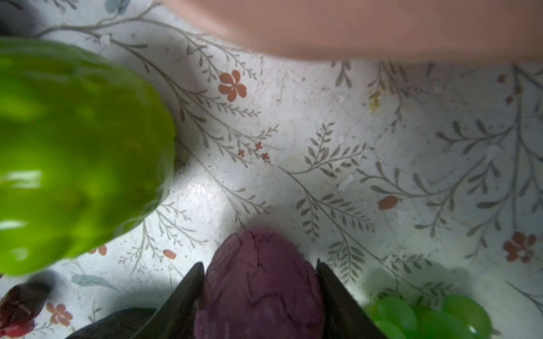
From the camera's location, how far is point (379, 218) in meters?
0.107

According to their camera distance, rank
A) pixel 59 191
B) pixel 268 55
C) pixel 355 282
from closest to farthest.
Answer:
pixel 59 191
pixel 268 55
pixel 355 282

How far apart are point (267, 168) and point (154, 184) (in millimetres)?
55

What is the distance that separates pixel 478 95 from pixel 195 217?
15.8cm

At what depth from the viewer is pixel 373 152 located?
0.328ft

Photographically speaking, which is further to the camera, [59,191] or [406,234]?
[406,234]

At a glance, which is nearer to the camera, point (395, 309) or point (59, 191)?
point (59, 191)

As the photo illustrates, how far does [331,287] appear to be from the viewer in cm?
7.5

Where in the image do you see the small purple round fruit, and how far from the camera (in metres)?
[262,290], 0.072 metres

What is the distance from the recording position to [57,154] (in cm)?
4.6

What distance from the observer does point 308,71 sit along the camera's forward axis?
9.3cm

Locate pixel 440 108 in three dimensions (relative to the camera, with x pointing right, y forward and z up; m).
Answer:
(0.088, 0.094, 0.026)

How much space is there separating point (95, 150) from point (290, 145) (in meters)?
0.078

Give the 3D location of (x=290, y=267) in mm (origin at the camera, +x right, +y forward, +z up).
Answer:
(12, 80, -40)

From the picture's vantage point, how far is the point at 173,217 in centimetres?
11.2

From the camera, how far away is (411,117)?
9.6 centimetres

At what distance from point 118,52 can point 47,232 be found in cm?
8.5

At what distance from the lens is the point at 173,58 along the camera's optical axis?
3.73 inches
